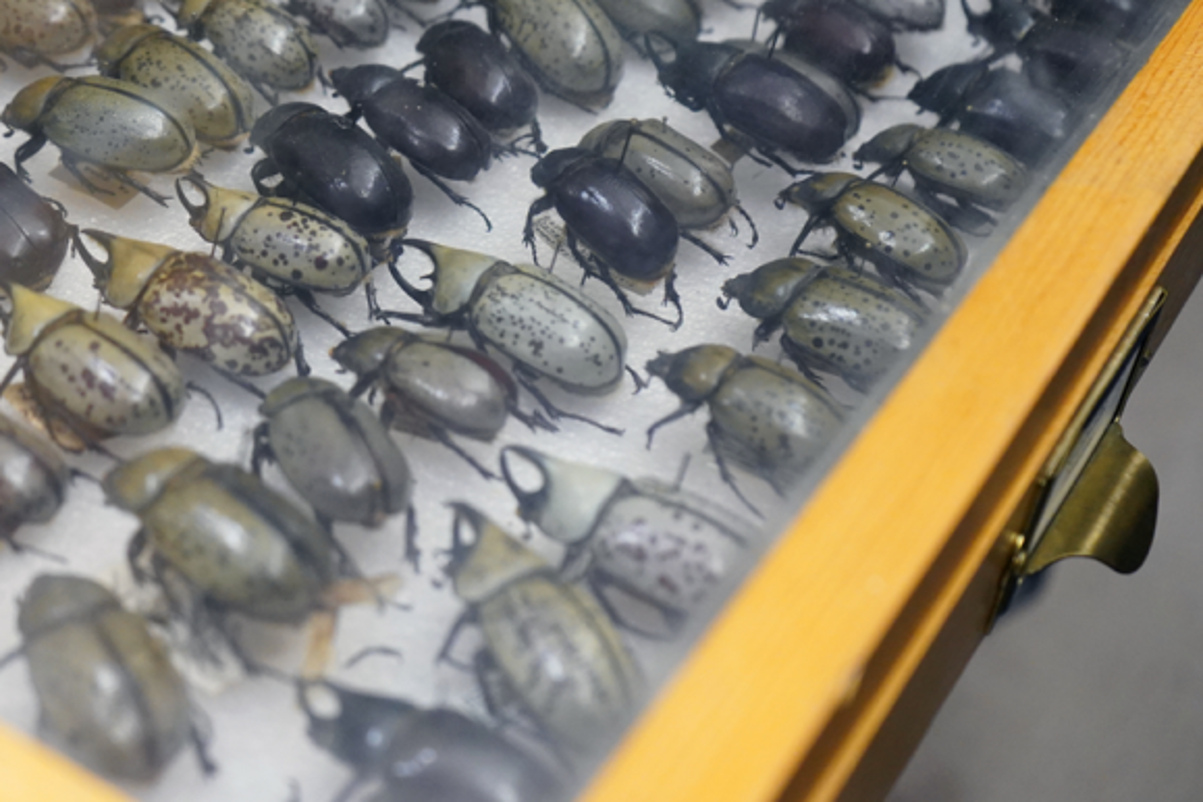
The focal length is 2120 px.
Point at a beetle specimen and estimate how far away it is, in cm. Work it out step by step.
Pixel: (547, 651)
Edge pixels: (453, 508), (611, 742)
Size in pixels = sqrt((611 - 453)^2 + (742 - 508)^2) = 282 px
Actual size ≈ 5.0 cm
Distance from the camera = focal length * actual size / size in pixels = 2120 * 5.0 / 282 = 37.6 cm
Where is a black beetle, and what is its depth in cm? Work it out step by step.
Pixel: (331, 169)
Edge pixels: (254, 123), (410, 215)
Size in pixels = sqrt((410 - 254)^2 + (215 - 123)^2) = 181 px
Actual size ≈ 4.2 cm
Distance from the camera = focal length * actual size / size in pixels = 2120 * 4.2 / 181 = 49.2 cm
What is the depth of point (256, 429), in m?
0.433
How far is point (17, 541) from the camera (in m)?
0.406
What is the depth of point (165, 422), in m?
0.433
